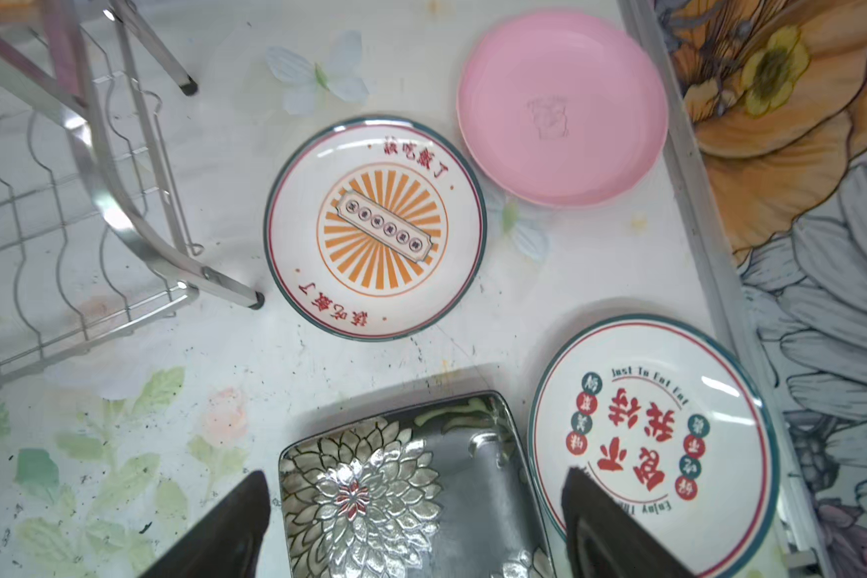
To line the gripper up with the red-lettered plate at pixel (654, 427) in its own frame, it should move 210 millimeters right and 136 millimeters down.
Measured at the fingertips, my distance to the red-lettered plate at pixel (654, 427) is 290 millimeters.
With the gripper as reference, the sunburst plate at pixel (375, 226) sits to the left.
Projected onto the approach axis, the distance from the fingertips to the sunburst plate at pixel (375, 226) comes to 249 millimeters.
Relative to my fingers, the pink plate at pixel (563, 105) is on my right.
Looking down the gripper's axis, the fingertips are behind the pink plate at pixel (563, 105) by 318 millimeters.
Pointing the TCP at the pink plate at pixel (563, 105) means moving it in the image up.
